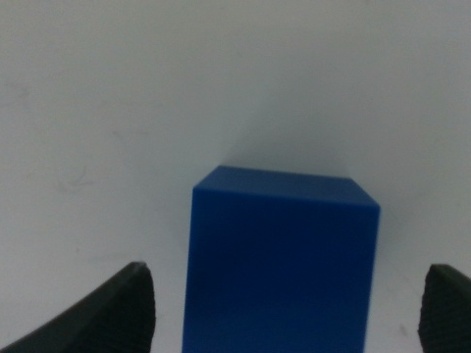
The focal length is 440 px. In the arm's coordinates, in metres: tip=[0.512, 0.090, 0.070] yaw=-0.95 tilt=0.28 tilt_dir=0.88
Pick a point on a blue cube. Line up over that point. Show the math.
Blue cube: at (282, 257)
Where the gripper would land: (290, 271)
Error right in the picture ≈ -0.003 m
Error up in the picture ≈ 0.005 m
Picture right, in the arm's axes = (cos(yaw), sin(yaw)) = (cos(-0.95), sin(-0.95)) = (0.582, -0.813)
Picture up, in the arm's axes = (-sin(yaw), cos(yaw)) = (0.813, 0.582)
Move = error right × picture right + error up × picture up = -0.003 × (0.582, -0.813) + 0.005 × (0.813, 0.582) = (0.002, 0.005) m
New position = tip + move = (0.512, 0.090) + (0.002, 0.005) = (0.514, 0.095) m
Length of the move = √(0.002² + 0.005²) = 0.005 m
Already lined up (within 0.02 m)? 0.005 < 0.02, so yes
